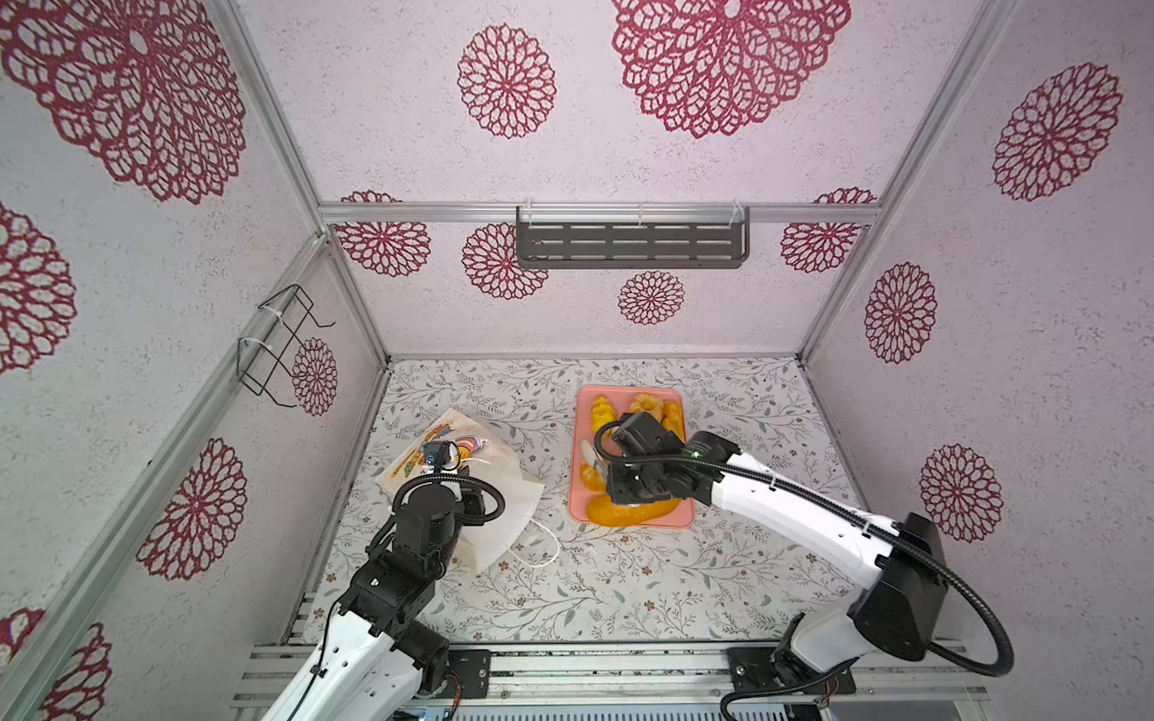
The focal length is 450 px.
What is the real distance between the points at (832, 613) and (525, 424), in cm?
72.8
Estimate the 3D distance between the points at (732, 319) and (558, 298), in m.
0.47
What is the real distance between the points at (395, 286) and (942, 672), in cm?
135.8
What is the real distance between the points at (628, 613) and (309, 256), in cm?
94.2
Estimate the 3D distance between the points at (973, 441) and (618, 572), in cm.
66.5
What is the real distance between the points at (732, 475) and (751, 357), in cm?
81.7
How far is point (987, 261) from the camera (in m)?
0.73
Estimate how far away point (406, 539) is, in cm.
53.8
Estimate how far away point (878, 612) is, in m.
0.44
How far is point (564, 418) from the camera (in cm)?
111.3
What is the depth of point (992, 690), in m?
0.74
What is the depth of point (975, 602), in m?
0.38
